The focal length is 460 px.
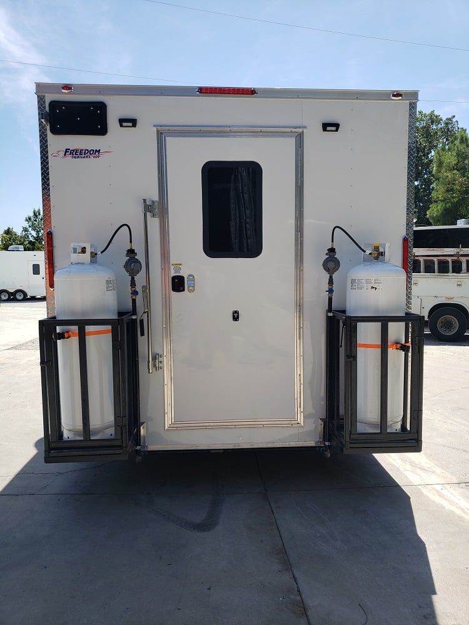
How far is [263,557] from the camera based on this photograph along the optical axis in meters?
2.82

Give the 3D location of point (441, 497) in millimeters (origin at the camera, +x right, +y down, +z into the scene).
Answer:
(1605, 1430, 3596)

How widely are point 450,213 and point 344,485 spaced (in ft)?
75.9

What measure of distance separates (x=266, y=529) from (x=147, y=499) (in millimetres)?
982

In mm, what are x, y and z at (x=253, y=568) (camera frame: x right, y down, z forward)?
(112, 1502, 2725)

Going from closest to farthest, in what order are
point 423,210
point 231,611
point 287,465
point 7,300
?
point 231,611 < point 287,465 < point 7,300 < point 423,210

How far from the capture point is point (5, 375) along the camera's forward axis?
775 cm

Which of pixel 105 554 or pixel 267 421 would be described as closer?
pixel 105 554

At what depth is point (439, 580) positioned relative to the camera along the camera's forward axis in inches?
104

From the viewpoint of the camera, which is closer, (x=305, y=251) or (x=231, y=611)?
(x=231, y=611)

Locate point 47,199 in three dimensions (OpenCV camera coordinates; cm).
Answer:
(-135, -82, 337)

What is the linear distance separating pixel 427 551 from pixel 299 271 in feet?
6.63

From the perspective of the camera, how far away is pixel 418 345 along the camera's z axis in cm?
314

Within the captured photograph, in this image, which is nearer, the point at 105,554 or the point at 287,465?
the point at 105,554

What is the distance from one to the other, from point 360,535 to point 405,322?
1448mm

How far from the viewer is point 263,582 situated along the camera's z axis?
260 centimetres

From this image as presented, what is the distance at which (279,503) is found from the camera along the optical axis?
347cm

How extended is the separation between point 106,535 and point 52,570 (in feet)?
1.35

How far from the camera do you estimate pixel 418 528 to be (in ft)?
10.4

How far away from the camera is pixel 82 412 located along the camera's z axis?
122 inches

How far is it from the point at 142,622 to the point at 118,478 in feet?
5.57

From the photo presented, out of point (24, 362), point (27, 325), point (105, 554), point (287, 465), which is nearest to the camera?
point (105, 554)

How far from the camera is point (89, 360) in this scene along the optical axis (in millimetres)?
3107
